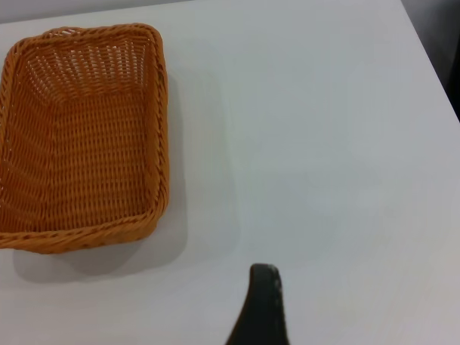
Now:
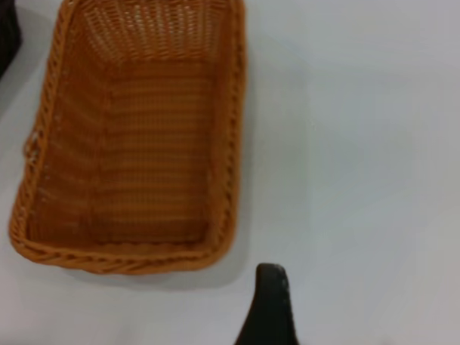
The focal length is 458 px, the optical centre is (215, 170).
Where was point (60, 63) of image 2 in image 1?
[9, 98]
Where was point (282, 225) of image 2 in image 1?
[213, 204]
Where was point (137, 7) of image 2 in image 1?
[72, 51]
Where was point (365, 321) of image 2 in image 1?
[292, 266]
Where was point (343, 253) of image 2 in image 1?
[266, 217]
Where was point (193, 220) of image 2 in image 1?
[137, 213]
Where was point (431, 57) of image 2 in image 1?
[314, 66]
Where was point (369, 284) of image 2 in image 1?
[291, 237]
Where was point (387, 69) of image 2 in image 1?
[281, 78]
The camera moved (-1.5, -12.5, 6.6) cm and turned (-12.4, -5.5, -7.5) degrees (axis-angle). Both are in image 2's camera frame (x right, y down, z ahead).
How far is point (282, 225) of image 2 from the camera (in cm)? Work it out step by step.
Same point in image 1: (213, 204)
Lens distortion: small
Corrected for the turn = (213, 204) rotated by (12.4, 5.5, 7.5) degrees = (259, 107)
Parallax in y = 107 - 225 = -118 px
Pixels from centre = 107 - 170 = -63 px
Depth = (focal length * move down - pixels from centre * move ahead) / parallax = (458 * (-12.5) - (-63) * 6.6) / (-118) = (-5725 - (-415.8)) / (-118) = -5309.2 / (-118) = 45.0 cm
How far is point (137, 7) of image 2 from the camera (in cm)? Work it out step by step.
Same point in image 1: (72, 51)
Lens distortion: small
Corrected for the turn = (72, 51) rotated by (12.4, 5.5, 7.5) degrees = (133, -75)
Parallax in y = -75 - 7 = -82 px
Pixels from centre = -75 - 170 = -245 px
Depth = (focal length * move down - pixels from centre * move ahead) / parallax = (458 * (-12.5) - (-245) * 6.6) / (-82) = (-5725 - (-1617)) / (-82) = -4108 / (-82) = 50.1 cm
